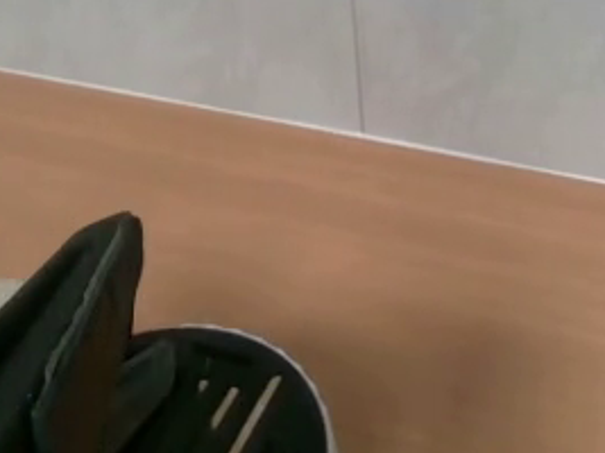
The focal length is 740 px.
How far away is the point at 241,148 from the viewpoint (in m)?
0.813

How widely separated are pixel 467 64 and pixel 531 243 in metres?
0.172

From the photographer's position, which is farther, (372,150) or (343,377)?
(372,150)

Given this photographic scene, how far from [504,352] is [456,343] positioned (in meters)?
0.039

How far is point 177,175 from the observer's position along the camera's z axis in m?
0.808

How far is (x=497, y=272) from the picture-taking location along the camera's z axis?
0.637 meters

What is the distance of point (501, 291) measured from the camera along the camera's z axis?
620 millimetres

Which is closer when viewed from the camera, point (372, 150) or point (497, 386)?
point (497, 386)

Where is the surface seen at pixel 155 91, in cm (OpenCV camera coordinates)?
(-16.9, -15.5, 87.7)

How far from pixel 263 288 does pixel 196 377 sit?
1.097ft

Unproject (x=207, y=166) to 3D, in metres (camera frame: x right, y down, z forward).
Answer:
(-0.101, -0.064, 0.809)

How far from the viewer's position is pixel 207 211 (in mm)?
758

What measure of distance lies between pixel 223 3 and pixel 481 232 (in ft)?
1.113

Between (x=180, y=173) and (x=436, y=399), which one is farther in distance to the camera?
(x=180, y=173)

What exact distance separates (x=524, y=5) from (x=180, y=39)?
1.224 ft

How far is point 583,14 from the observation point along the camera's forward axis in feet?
1.905

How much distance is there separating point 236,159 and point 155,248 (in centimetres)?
14.2

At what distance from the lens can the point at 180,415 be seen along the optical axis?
320 mm

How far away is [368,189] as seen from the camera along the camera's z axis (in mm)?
742

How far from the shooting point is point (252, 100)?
2.679ft

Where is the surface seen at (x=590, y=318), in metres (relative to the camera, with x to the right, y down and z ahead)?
(0.235, 0.075, 0.583)
